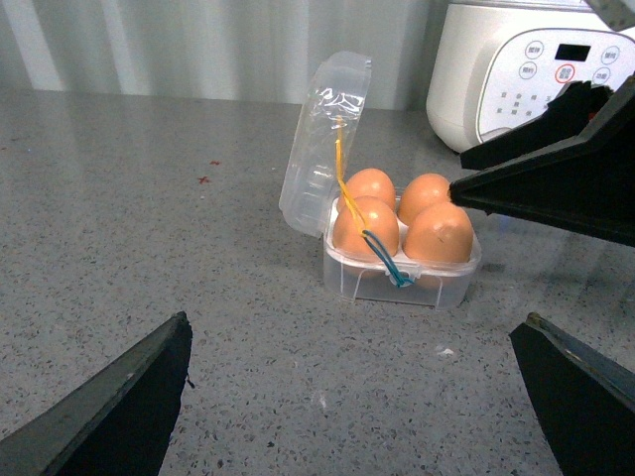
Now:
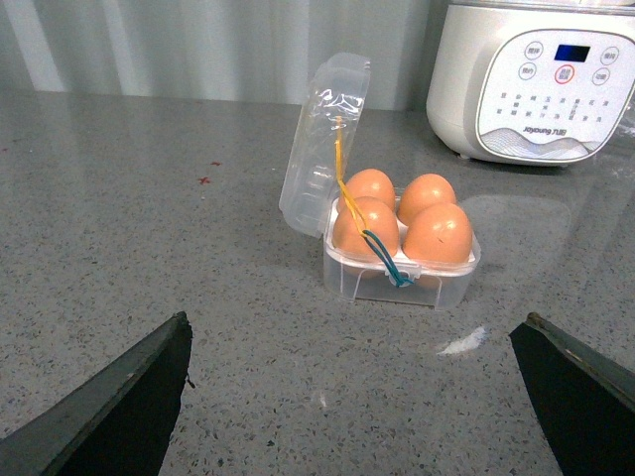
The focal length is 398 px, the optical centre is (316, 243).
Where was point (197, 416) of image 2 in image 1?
[197, 417]
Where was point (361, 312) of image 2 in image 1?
[361, 313]
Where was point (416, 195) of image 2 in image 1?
[416, 195]
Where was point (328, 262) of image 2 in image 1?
[329, 262]
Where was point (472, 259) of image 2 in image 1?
[473, 259]
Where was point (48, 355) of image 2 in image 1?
[46, 355]
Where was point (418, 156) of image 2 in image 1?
[417, 155]
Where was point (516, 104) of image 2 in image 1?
[516, 103]
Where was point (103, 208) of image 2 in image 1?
[102, 208]
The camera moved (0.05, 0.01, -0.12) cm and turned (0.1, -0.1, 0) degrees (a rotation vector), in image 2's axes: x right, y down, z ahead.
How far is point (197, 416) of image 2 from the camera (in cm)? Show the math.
Match in image 1: (197, 417)
Lens distortion: small
Without the rotation = (197, 417) rotated by (-0.1, 0.1, 0) degrees = (198, 418)
Disparity in y = 418 - 416 = 2 px, too small to triangulate
Depth ≈ 18.7 cm
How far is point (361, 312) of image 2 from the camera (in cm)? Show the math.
Match in image 1: (361, 313)
Lens distortion: small
Without the rotation = (361, 313) rotated by (-0.1, 0.1, 0) degrees = (362, 314)
Disparity in y = 314 - 312 = 2 px, too small to triangulate
Depth ≈ 25.2 cm
